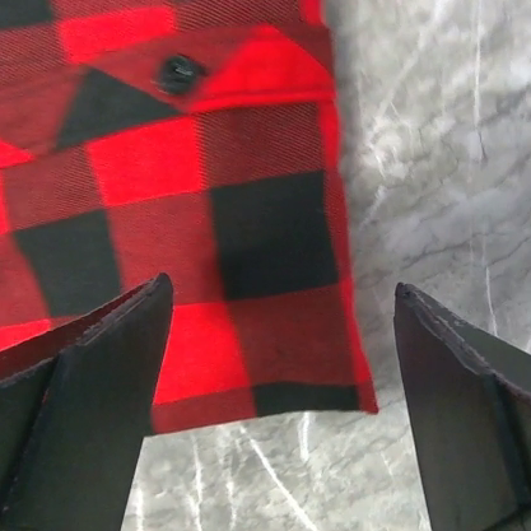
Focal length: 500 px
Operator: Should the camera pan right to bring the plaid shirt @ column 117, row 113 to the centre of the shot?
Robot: no
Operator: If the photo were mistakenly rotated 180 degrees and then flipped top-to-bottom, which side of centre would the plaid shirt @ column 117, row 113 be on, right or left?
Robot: right
